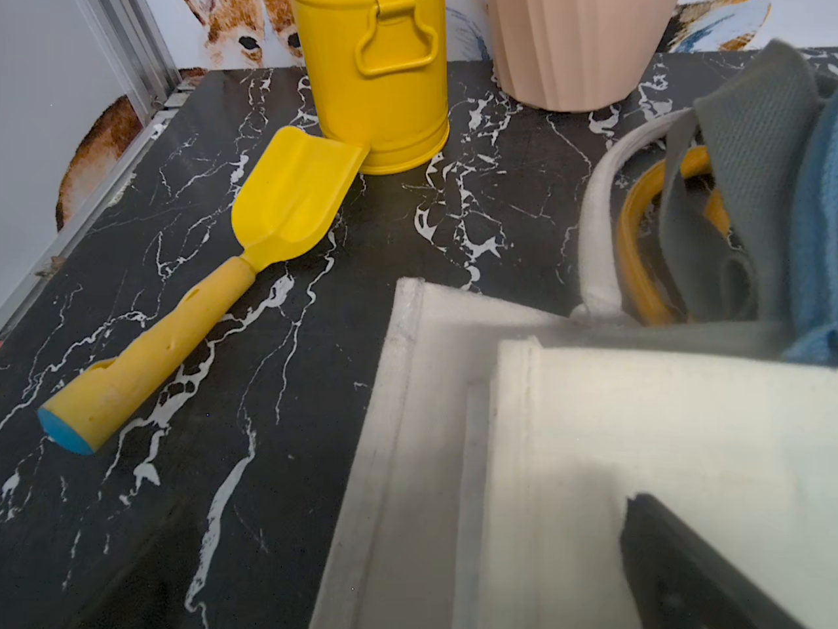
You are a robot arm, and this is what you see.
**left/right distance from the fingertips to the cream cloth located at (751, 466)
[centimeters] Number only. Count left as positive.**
-7.7

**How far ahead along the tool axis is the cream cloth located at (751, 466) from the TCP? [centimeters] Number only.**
0.9

